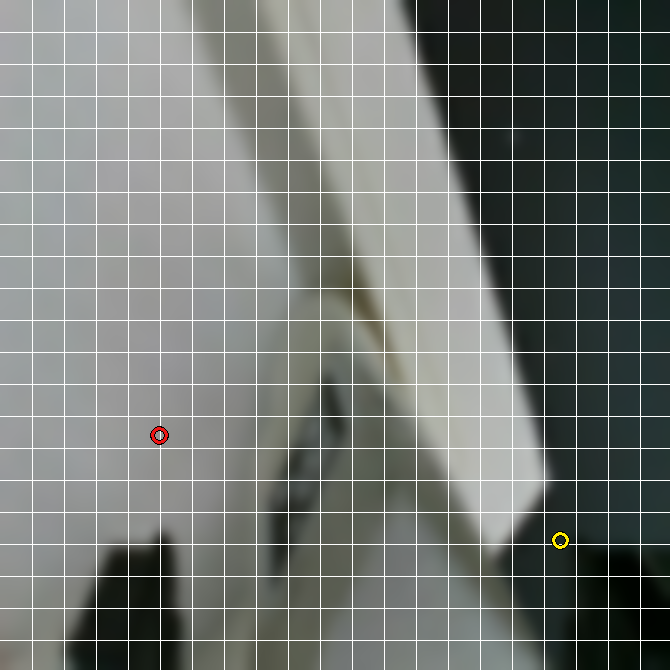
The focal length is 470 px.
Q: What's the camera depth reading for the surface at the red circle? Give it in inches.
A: 5.7 inches.
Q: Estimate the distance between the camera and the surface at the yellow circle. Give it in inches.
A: 6.9 inches.
